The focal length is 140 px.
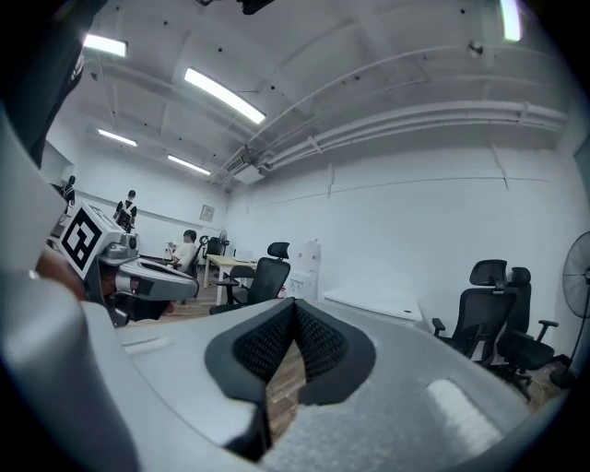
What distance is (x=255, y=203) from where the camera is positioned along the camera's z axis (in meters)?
3.44

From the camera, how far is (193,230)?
202.5 cm

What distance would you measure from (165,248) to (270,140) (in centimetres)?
437.4

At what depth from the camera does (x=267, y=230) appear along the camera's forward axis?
2864 millimetres

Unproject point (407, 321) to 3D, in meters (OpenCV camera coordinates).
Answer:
(0.804, 0.629, 0.726)

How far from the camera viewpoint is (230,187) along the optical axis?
4687 millimetres

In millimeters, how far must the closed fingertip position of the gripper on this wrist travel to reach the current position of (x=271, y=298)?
1254

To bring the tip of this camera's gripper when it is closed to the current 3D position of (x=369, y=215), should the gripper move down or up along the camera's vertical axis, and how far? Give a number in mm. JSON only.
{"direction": "up", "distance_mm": 274}

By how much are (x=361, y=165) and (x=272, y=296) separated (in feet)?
6.66

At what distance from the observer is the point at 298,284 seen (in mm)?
1779

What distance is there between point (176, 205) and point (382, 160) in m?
5.39

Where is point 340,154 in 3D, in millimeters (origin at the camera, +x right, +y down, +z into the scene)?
(752, -1298, 2048)

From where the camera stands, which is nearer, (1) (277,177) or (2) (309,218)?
(2) (309,218)

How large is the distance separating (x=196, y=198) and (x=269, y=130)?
134.91 inches

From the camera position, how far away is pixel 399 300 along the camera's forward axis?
43.31 inches

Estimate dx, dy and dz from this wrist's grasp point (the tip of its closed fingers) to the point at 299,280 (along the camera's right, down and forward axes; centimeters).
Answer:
(6.3, 57.9, 167.6)

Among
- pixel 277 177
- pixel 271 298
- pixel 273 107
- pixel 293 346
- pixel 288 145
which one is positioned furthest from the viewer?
pixel 277 177

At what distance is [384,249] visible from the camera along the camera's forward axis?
139.5 cm

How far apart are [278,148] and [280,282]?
281.5 cm

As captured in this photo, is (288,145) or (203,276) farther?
(203,276)

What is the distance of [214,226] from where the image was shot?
4.55 m

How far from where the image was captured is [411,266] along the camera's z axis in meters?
1.17

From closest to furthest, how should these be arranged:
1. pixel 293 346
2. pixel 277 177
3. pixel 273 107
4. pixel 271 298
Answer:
pixel 271 298, pixel 293 346, pixel 273 107, pixel 277 177

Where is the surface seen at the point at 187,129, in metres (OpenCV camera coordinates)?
(-2.374, -2.295, 2.177)

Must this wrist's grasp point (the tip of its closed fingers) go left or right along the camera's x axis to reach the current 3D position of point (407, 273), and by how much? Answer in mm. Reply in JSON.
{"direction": "right", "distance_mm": 1172}

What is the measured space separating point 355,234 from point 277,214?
1601mm

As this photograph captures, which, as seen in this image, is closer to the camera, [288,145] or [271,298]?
[271,298]
